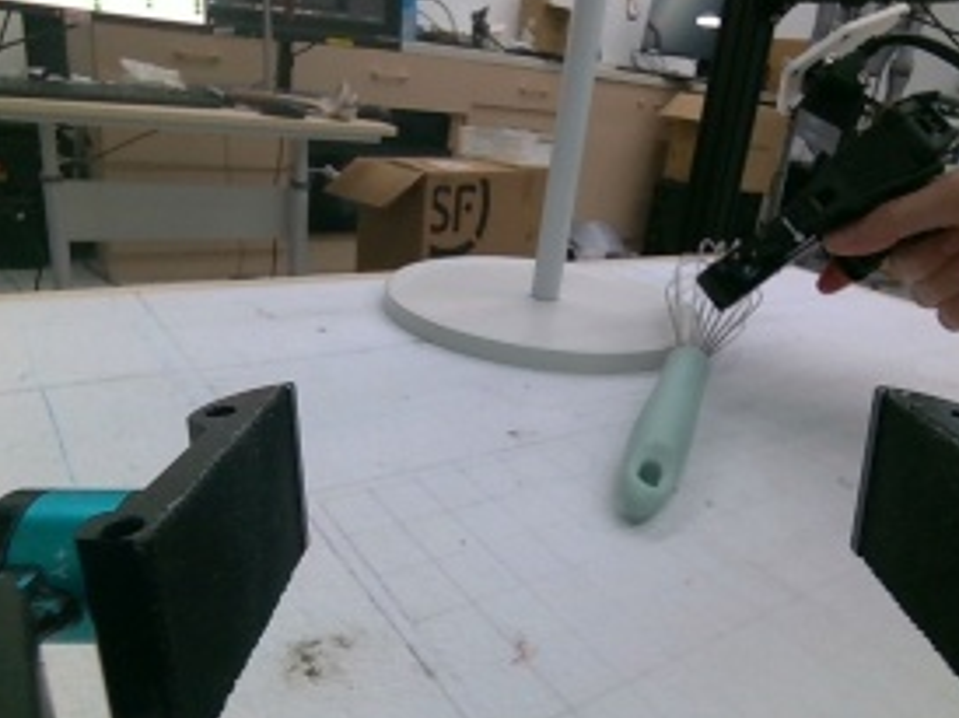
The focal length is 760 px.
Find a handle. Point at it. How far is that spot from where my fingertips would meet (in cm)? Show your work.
Where the fingertips would meet: pixel (572, 442), depth ~ 11.4 cm
Handle: pixel (652, 457), depth ~ 30.2 cm
Ahead = object depth - fingertip depth = 30.2 - 11.4 = 18.8 cm
Right of the fingertips ~ 4.8 cm
Down from the fingertips ~ 1.8 cm
Distance = sqrt(ahead**2 + right**2 + down**2) = sqrt(18.8**2 + 4.8**2 + 1.8**2) = 19.5 cm
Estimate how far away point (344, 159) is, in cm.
236.2
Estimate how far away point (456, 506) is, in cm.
28.2
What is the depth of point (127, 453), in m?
0.288
